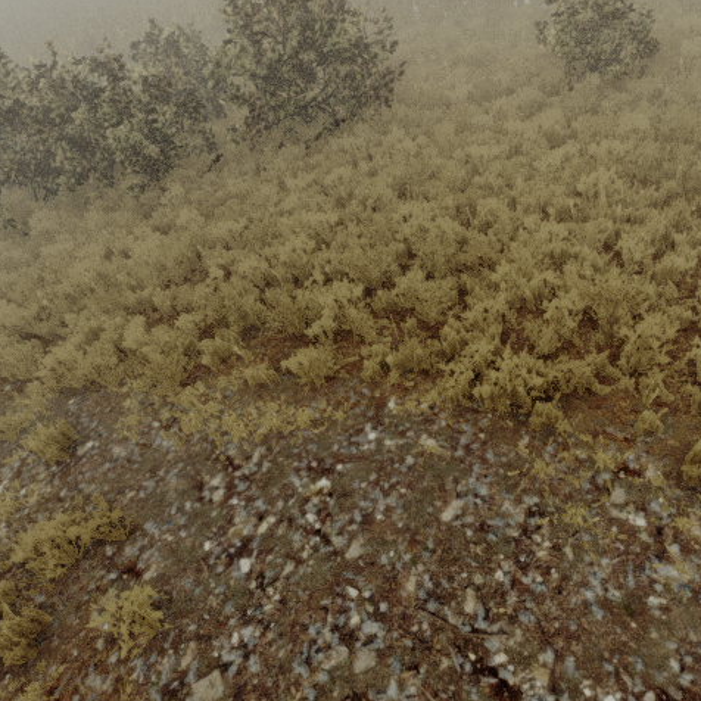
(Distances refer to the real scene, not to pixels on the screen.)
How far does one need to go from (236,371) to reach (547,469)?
4.14 meters

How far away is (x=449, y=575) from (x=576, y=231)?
4854mm

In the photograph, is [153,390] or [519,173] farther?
[519,173]

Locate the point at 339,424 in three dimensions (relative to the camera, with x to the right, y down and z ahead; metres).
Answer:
(-0.10, 0.87, 5.60)

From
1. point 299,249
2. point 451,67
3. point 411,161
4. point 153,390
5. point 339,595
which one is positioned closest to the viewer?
point 339,595

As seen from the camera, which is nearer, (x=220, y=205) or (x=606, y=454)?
(x=606, y=454)

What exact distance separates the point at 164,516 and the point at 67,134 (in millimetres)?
9939

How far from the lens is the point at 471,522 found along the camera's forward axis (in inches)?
172

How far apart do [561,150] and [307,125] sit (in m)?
6.87

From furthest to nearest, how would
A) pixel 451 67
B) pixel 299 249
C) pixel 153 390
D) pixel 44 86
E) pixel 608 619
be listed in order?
pixel 451 67, pixel 44 86, pixel 299 249, pixel 153 390, pixel 608 619

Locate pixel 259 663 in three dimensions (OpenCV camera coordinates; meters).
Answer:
(-0.74, 2.64, 4.08)

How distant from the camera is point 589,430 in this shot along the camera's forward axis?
4652mm

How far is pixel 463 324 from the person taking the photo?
19.3ft

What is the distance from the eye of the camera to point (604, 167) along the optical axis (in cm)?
663

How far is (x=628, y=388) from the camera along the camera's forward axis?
4.86 meters

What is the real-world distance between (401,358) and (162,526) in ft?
10.5

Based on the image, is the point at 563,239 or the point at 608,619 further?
the point at 563,239

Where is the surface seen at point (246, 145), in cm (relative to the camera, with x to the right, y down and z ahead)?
(-243, -494, 1163)

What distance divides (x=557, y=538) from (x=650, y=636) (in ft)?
3.09

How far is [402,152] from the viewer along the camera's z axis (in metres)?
9.46

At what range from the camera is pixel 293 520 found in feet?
16.1

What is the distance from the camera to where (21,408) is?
7.37m

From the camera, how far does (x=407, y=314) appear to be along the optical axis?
21.7 feet
